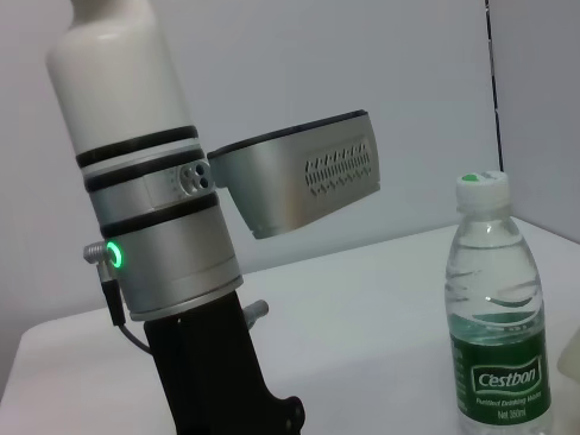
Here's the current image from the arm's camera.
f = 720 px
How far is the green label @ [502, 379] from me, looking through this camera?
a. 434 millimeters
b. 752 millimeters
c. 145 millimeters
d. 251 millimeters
a. 434 millimeters
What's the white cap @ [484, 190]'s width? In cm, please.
3.0 centimeters
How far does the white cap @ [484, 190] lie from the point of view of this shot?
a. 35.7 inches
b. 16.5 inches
b. 16.5 inches
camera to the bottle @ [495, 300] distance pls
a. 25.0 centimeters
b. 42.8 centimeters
b. 42.8 centimeters
